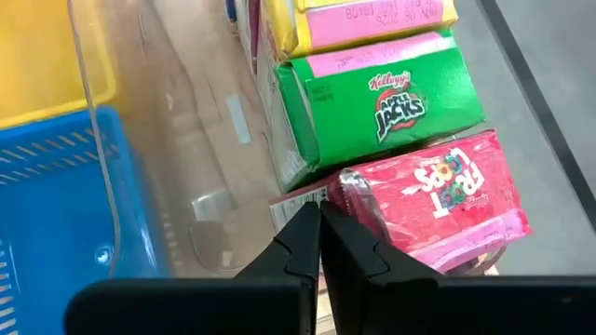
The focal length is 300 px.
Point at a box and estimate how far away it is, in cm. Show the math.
Pixel: (379, 97)
Endpoints: (289, 124), (465, 65)
Apparent size = √((465 - 289)² + (124 - 65)²) = 186 px
Real size ≈ 6.9 cm
Distance from the camera = focal length · real size / apparent size = 300 · 6.9 / 186 = 11.1 cm
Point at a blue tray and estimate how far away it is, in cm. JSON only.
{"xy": [57, 220], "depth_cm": 19.8}
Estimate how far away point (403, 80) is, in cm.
10.6
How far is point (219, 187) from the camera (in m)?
0.22
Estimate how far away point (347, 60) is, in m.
0.10
